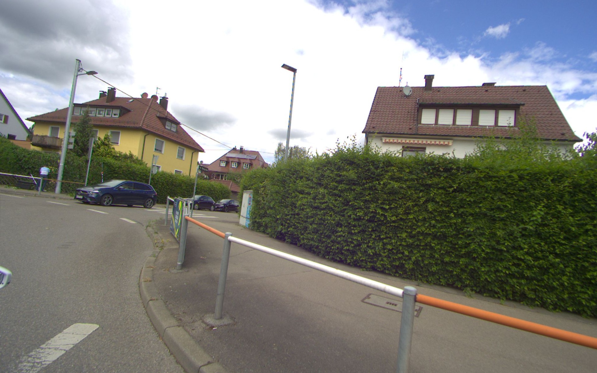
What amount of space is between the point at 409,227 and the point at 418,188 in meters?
0.82

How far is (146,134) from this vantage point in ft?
106

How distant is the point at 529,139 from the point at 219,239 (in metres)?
9.08

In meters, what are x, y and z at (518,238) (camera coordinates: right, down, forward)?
(3.96, 0.76, 5.55)

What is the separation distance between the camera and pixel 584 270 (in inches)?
203

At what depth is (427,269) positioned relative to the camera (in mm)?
6344

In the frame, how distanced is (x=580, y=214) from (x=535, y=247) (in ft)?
2.78

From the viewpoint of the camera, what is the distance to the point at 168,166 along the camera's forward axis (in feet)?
119

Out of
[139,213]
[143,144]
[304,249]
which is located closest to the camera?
[304,249]

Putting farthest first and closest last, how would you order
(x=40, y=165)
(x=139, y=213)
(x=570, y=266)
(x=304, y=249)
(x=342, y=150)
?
(x=40, y=165)
(x=139, y=213)
(x=304, y=249)
(x=342, y=150)
(x=570, y=266)

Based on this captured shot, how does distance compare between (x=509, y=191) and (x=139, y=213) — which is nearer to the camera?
(x=509, y=191)

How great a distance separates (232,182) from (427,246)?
3667cm

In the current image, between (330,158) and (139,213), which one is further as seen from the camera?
(139,213)

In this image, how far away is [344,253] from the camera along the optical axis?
6.97 m

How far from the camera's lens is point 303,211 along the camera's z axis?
8.18 meters

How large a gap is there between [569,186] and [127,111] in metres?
38.9

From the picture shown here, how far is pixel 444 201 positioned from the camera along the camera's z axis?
617cm

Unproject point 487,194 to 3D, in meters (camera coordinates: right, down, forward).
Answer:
(3.58, -0.01, 5.85)

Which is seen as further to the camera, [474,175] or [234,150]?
[234,150]

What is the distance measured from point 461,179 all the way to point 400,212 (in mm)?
1315

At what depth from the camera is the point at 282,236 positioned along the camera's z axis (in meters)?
9.97

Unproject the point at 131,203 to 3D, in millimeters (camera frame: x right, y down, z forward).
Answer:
(-9807, 476, 17889)

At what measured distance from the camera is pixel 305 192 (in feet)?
27.0
